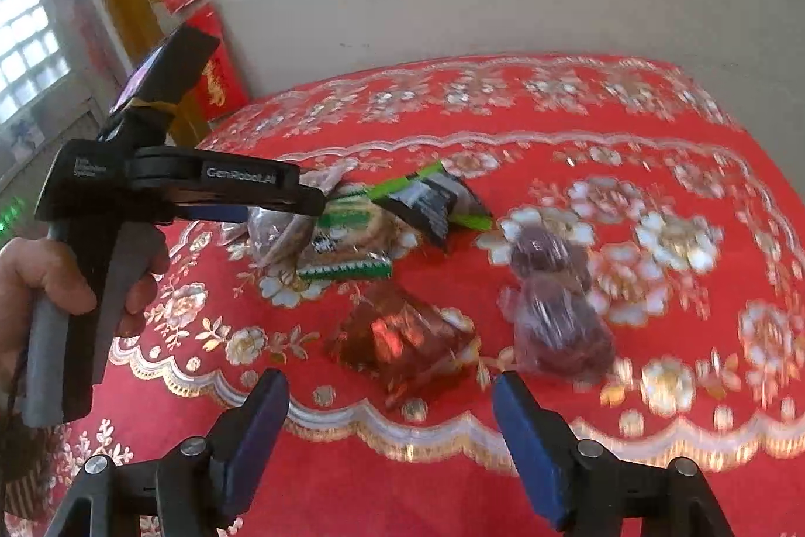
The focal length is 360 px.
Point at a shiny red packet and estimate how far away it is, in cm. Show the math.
Location: (395, 338)
Endpoints: (376, 377), (431, 306)
Span in the image = √((431 - 376)² + (377 - 306)²) = 90 px
Actual span ≈ 3.9 cm
Distance = focal length · actual span / span in the image = 360 · 3.9 / 90 = 15.6 cm
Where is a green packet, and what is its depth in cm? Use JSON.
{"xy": [431, 198], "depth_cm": 19.8}
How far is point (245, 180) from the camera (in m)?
0.149
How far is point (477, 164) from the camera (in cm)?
27.2
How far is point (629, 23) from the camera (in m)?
0.352
